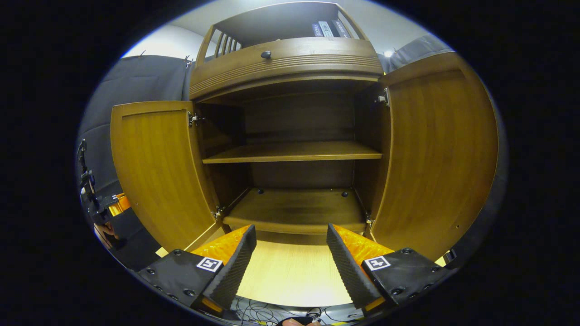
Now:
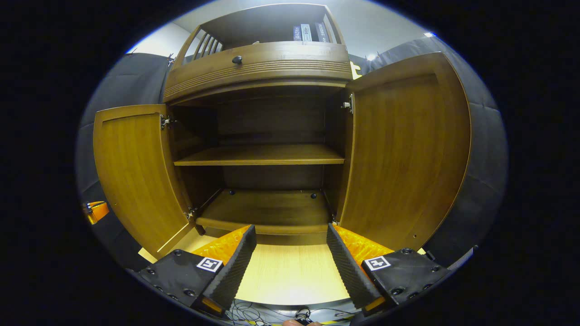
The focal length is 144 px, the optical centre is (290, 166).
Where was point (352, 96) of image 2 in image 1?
[387, 89]
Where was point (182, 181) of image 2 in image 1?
[211, 179]
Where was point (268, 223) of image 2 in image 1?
[298, 222]
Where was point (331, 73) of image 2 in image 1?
[362, 67]
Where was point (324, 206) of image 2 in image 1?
[356, 205]
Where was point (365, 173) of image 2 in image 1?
[405, 167]
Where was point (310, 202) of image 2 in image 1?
[341, 201]
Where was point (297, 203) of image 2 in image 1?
[328, 202]
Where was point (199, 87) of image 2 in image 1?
[226, 82]
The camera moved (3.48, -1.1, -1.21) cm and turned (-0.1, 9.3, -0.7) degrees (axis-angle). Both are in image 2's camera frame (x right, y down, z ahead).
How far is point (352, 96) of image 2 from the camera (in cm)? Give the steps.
Match in image 1: (387, 89)
Lens distortion: too large to triangulate
Depth ≈ 26.2 cm
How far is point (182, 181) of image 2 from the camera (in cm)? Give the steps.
Match in image 1: (211, 179)
Lens distortion: too large to triangulate
Depth ≈ 40.8 cm
